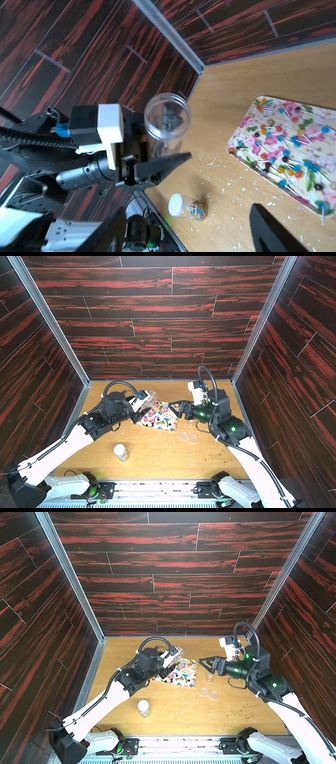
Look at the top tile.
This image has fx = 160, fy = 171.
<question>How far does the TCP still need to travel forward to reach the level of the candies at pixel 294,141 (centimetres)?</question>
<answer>The forward offset of the candies at pixel 294,141 from the gripper's fingertips along the tool axis is 27.6 centimetres.</answer>
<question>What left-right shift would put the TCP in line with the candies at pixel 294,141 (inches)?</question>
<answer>The side-to-side move that centers the gripper on the candies at pixel 294,141 is 10.8 inches to the right.</answer>
